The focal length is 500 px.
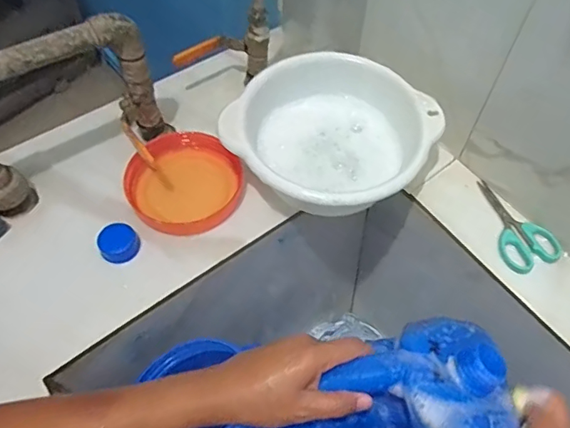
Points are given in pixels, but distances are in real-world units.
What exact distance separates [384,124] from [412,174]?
108 millimetres

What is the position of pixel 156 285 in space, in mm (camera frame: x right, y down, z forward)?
(-132, 74, 529)

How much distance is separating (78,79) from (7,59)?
0.15 meters

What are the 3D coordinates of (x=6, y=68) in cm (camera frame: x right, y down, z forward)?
(-23.8, -12.5, 45.7)

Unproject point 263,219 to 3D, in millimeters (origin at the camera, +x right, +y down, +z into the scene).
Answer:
(-23, 7, 554)

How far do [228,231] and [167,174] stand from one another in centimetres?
9.8

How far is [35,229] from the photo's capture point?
55.2cm

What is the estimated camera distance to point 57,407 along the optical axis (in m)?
0.34

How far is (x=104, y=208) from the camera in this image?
1.825 ft

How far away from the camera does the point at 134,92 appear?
55.7cm

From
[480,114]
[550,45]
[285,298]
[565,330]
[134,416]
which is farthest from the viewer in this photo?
[285,298]

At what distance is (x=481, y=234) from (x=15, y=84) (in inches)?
19.42

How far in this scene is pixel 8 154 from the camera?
0.61 metres

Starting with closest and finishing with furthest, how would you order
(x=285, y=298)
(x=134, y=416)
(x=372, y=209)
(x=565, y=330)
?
(x=134, y=416) → (x=565, y=330) → (x=372, y=209) → (x=285, y=298)

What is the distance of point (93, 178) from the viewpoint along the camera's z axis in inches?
22.26

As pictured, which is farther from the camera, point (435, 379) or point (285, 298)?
point (285, 298)

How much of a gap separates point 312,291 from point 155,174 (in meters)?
0.39

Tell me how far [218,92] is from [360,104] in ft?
0.66

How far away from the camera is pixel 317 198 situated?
1.570 ft

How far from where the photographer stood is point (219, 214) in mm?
549

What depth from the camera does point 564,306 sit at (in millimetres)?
496

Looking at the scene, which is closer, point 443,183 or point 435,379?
point 435,379

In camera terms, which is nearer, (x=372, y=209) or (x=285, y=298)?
(x=372, y=209)
